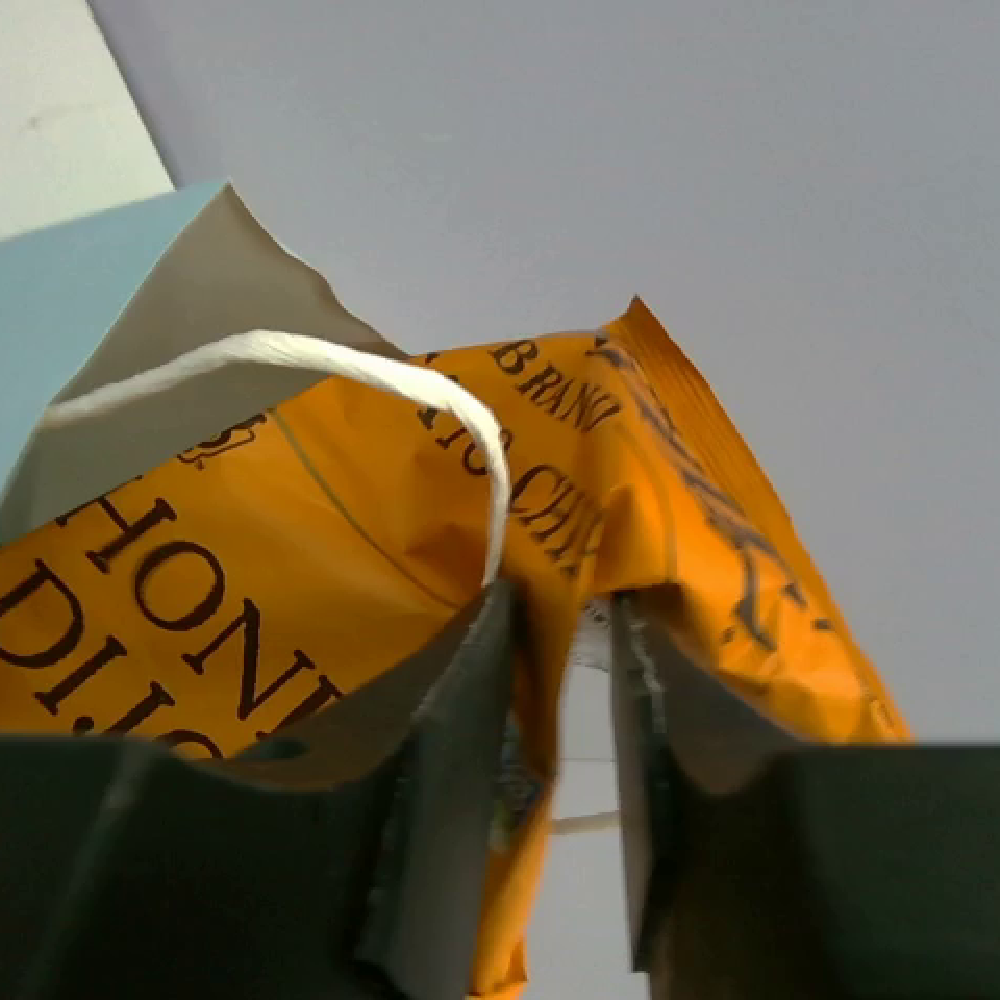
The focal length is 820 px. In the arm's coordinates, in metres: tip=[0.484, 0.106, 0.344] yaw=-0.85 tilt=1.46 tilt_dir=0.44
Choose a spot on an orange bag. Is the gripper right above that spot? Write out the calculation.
Orange bag: at (303, 584)
Spot straight below the gripper: (559, 602)
Error right in the picture ≈ -0.018 m
Error up in the picture ≈ 0.004 m
Picture right, in the arm's axes = (cos(yaw), sin(yaw)) = (cos(-0.85), sin(-0.85)) = (0.660, -0.751)
Picture up, in the arm's axes = (-sin(yaw), cos(yaw)) = (0.751, 0.660)
Move = error right * picture right + error up * picture up = -0.018 * (0.660, -0.751) + 0.004 * (0.751, 0.660) = (-0.009, 0.016) m
New position = tip + move = (0.484, 0.106) + (-0.009, 0.016) = (0.475, 0.122) m
Distance to move = sqrt((-0.009)^2 + 0.016^2) = 0.018 m
Lined up (within 0.02 m)? 0.018 < 0.02, so yes
